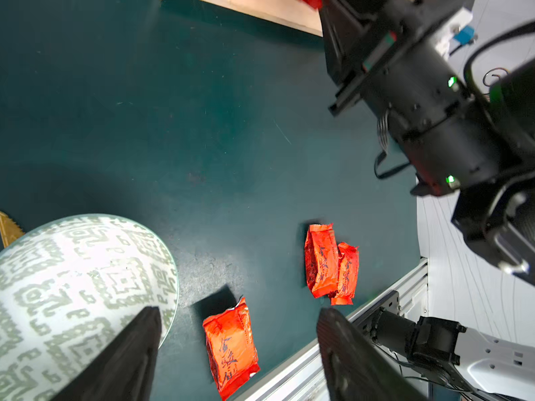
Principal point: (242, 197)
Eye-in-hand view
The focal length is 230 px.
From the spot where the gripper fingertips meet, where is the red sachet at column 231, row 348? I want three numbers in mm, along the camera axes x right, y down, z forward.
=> (-10, 104, 145)
